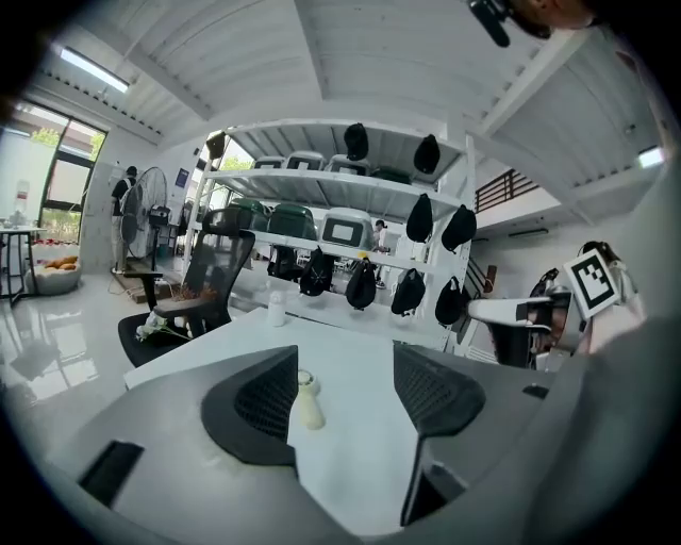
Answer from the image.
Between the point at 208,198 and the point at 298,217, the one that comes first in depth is the point at 298,217.
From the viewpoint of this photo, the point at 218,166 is 11.5 feet away.
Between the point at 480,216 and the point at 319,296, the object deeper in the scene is the point at 480,216.
